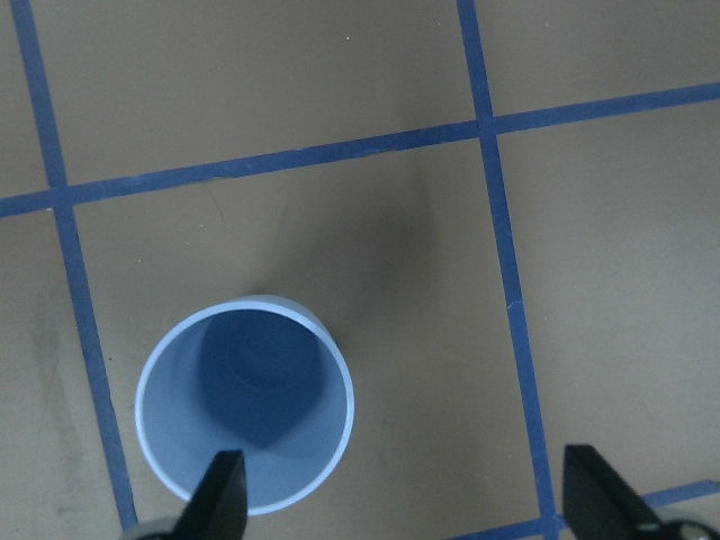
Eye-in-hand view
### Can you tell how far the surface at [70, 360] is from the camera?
11.1 inches.

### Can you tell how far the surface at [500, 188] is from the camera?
11.7 inches.

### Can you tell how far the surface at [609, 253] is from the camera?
12.0 inches.

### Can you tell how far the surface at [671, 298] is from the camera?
12.2 inches.

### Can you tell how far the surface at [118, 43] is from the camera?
10.8 inches.

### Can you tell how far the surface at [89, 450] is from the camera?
11.3 inches.

